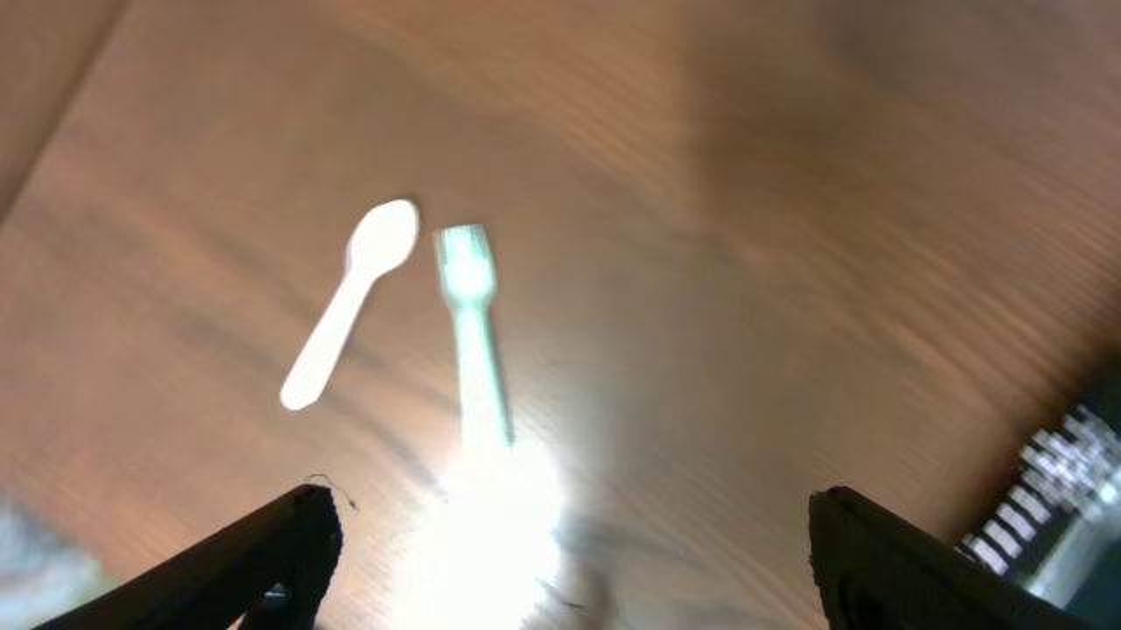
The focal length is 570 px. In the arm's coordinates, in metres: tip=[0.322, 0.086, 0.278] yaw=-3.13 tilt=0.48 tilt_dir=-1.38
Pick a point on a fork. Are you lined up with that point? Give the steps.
Fork: at (468, 280)
Spot straight below the gripper: (601, 373)
Offset right in the image ≈ -0.091 m
Offset up in the image ≈ 0.061 m
Image right, in the arm's axes = (cos(yaw), sin(yaw)) = (cos(-3.13), sin(-3.13)) = (-1.000, -0.012)
Image up, in the arm's axes = (-sin(yaw), cos(yaw)) = (0.012, -1.000)
Move = offset right × image right + offset up × image up = -0.091 × (-1.000, -0.012) + 0.061 × (0.012, -1.000) = (0.092, -0.060) m
Goal = tip + move = (0.322, 0.086) + (0.092, -0.060) = (0.414, 0.026) m
Distance to move = √(0.092² + (-0.060)²) = 0.110 m
Lined up (within 0.02 m)? 0.110 ≥ 0.02, so no
